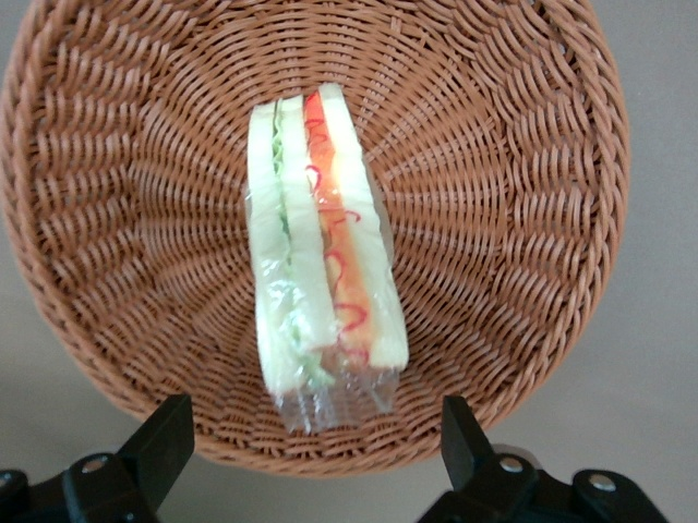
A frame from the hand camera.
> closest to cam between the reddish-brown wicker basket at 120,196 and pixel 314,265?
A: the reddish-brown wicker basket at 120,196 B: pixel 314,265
B
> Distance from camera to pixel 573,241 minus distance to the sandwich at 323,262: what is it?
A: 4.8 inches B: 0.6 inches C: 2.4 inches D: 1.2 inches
C
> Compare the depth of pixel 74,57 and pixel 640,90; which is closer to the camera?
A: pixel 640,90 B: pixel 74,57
B
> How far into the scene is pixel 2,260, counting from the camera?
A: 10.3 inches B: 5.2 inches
A
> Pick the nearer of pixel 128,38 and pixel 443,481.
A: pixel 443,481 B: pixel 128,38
B
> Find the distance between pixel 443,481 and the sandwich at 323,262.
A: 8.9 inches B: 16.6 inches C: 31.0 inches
A
